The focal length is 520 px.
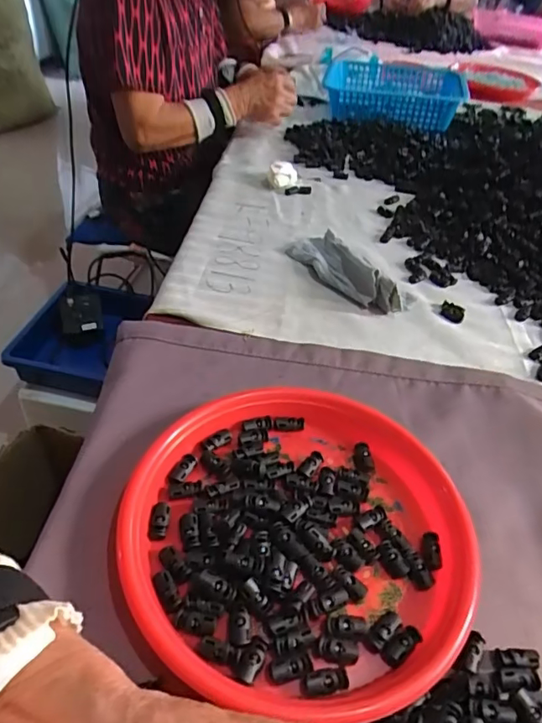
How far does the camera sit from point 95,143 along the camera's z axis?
1051 millimetres

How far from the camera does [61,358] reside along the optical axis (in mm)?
943

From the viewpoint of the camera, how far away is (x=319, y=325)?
0.593 m

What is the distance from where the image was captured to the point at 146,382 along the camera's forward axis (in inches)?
19.79

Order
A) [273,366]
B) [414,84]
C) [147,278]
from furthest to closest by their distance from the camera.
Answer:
[414,84] → [147,278] → [273,366]

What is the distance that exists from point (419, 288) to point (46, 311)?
69.1 cm

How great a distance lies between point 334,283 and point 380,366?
15.2 centimetres

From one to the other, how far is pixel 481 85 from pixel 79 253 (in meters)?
1.175

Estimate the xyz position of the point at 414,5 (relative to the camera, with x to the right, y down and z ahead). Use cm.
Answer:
(57.5, -142.2, 205.9)

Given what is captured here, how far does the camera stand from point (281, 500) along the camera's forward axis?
0.406 m

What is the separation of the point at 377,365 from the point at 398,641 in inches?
10.81

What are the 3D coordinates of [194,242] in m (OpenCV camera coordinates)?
(-0.105, -0.163, 0.708)

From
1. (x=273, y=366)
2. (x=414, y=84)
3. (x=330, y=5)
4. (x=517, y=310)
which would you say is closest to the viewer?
(x=273, y=366)

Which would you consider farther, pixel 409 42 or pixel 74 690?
pixel 409 42

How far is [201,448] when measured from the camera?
445 millimetres

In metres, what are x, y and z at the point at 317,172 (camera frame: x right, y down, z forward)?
(0.086, -0.349, 0.950)

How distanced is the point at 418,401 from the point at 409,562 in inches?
7.16

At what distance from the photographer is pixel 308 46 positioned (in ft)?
5.039

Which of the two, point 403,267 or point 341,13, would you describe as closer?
point 403,267

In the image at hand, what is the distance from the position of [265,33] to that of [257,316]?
1.532 metres

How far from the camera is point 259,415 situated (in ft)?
1.554

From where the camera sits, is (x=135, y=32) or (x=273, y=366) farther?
(x=135, y=32)

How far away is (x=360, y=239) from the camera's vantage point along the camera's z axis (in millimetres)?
744
